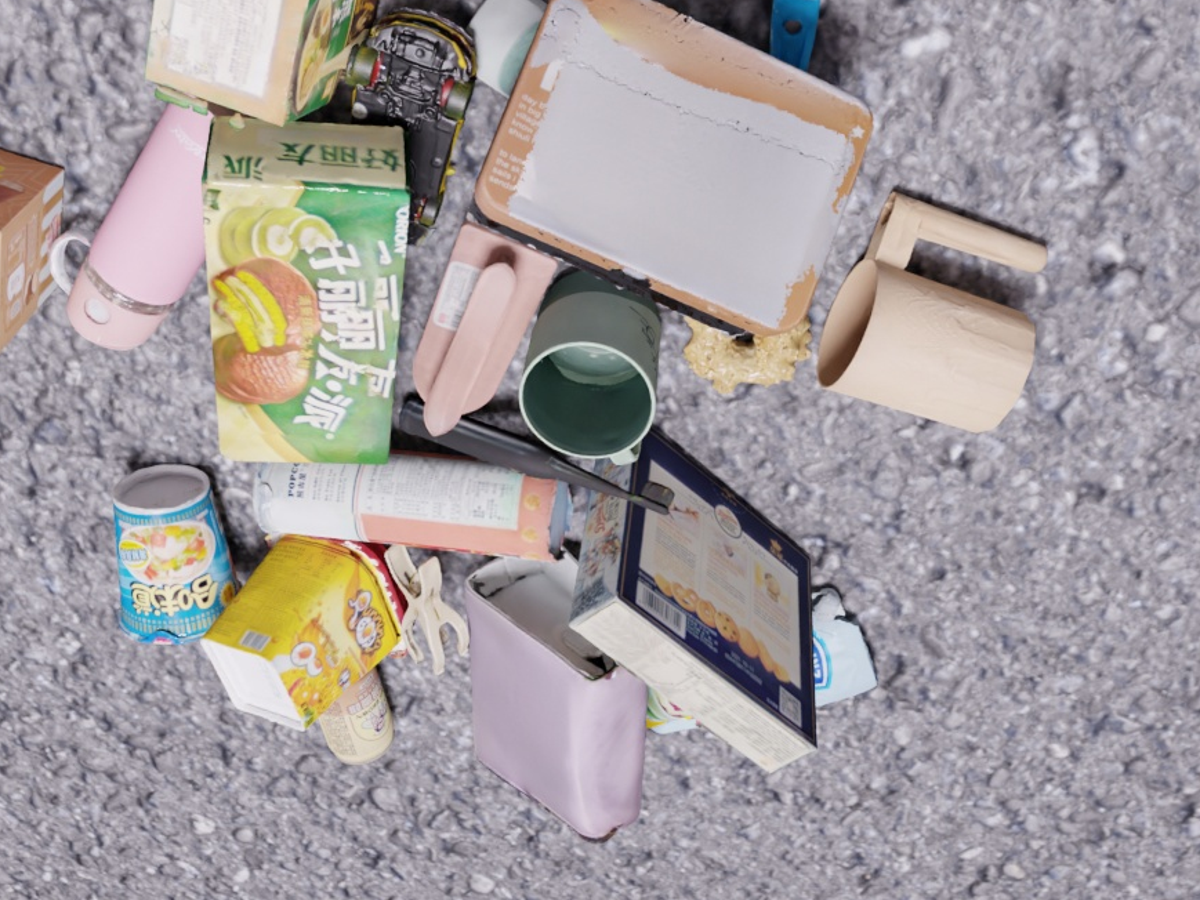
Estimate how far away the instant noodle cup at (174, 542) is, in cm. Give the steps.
Edges: (169, 463), (181, 644)
True span parallel to the image plane ≈ 13.6 cm
Span in pixels = √((181 − 169)² + (644 − 463)²) = 181 px
Focal length ≈ 1270 px
Depth = focal length × true span ÷ span in pixels = 1270 × 13.6 ÷ 181 = 95.4 cm
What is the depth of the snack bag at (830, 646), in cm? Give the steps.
Edges: (656, 733), (853, 614)
True span parallel to the image plane ≈ 17.9 cm
Span in pixels = √((853 − 656)² + (733 − 614)²) = 230 px
Depth = focal length × true span ÷ span in pixels = 1270 × 17.9 ÷ 230 = 98.8 cm
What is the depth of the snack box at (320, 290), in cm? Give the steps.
Edges: (309, 122), (300, 463)
True span parallel to the image plane ≈ 21.1 cm
Span in pixels = √((309 − 300)² + (463 − 122)²) = 341 px
Depth = focal length × true span ÷ span in pixels = 1270 × 21.1 ÷ 341 = 78.6 cm
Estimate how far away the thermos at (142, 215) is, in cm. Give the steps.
Edges: (211, 115), (64, 291)
True span parallel to the image plane ≈ 14.4 cm
Span in pixels = √((211 − 64)² + (291 − 115)²) = 229 px
Depth = focal length × true span ÷ span in pixels = 1270 × 14.4 ÷ 229 = 79.9 cm
